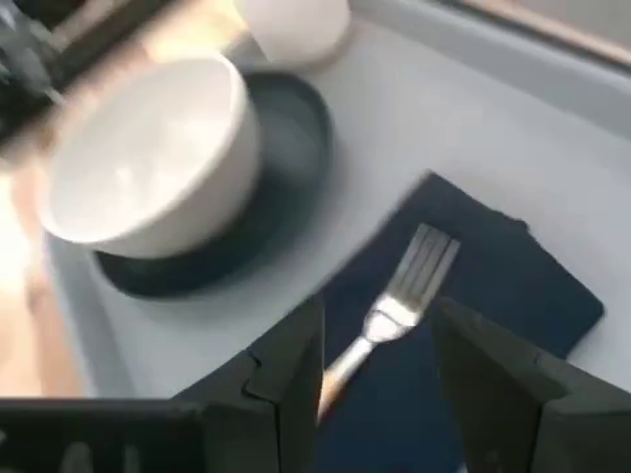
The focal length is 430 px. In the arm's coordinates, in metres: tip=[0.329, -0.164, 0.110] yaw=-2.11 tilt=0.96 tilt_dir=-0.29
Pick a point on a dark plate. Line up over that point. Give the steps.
Dark plate: pixel (292, 112)
Going straight down, the gripper lands at: (442, 404)
Gap right in the picture ≈ -0.080 m
Gap up in the picture ≈ 0.206 m
Picture right, in the arm's axes = (cos(yaw), sin(yaw)) = (cos(-2.11), sin(-2.11)) = (-0.513, -0.858)
Picture up, in the arm's axes = (-sin(yaw), cos(yaw)) = (0.858, -0.513)
Move = gap right · picture right + gap up · picture up = -0.080 · (-0.513, -0.858) + 0.206 · (0.858, -0.513) = (0.218, -0.037) m
Goal = tip + move = (0.329, -0.164) + (0.218, -0.037) = (0.547, -0.201) m
Length of the move = √(0.218² + (-0.037)²) = 0.221 m
Already lined up (within 0.02 m)? 0.221 ≥ 0.02, so no
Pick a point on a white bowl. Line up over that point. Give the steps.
White bowl: pixel (155, 168)
Going straight down, the gripper lands at: (442, 404)
Gap right in the picture ≈ -0.191 m
Gap up in the picture ≈ 0.178 m
Picture right, in the arm's axes = (cos(yaw), sin(yaw)) = (cos(-2.11), sin(-2.11)) = (-0.513, -0.858)
Picture up, in the arm's axes = (-sin(yaw), cos(yaw)) = (0.858, -0.513)
Move = gap right · picture right + gap up · picture up = -0.191 · (-0.513, -0.858) + 0.178 · (0.858, -0.513) = (0.251, 0.073) m
Goal = tip + move = (0.329, -0.164) + (0.251, 0.073) = (0.580, -0.091) m
Length of the move = √(0.251² + 0.073²) = 0.261 m
Already lined up (within 0.02 m)? 0.261 ≥ 0.02, so no
